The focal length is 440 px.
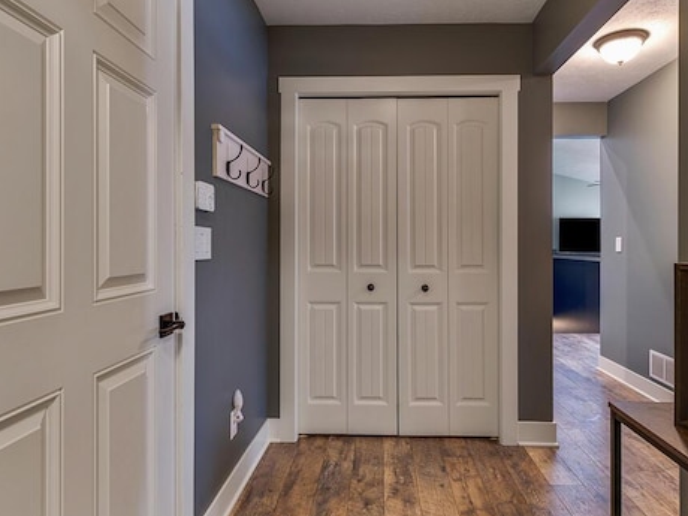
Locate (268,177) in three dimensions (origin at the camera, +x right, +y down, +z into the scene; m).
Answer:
(-0.42, -0.46, 2.54)

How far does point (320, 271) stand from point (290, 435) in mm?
966

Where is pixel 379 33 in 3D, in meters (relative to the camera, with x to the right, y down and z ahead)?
(0.21, -1.31, 2.55)

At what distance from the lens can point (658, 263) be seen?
3166 mm

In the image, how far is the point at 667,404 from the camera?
4.03ft

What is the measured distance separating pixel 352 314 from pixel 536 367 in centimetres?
111

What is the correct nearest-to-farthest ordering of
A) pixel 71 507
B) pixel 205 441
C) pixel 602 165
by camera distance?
pixel 71 507, pixel 205 441, pixel 602 165

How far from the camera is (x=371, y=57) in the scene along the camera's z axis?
2.56 m

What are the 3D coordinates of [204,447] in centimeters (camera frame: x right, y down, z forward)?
(-53, 72, 174)

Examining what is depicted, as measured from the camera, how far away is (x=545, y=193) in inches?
98.0

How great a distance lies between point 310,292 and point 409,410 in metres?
0.92

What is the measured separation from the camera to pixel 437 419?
264cm

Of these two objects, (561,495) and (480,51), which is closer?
(561,495)

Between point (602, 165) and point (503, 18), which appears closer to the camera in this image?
point (503, 18)

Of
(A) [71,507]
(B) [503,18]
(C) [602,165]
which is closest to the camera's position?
(A) [71,507]

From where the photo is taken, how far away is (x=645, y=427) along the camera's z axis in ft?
3.47

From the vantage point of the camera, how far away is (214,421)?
6.04ft

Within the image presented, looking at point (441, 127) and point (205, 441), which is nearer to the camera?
point (205, 441)

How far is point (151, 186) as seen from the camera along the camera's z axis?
51.3 inches

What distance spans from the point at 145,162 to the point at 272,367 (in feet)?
5.43

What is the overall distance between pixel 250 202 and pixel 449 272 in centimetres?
121

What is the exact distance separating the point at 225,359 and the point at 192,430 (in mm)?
399

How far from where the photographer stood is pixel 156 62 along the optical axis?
1315mm
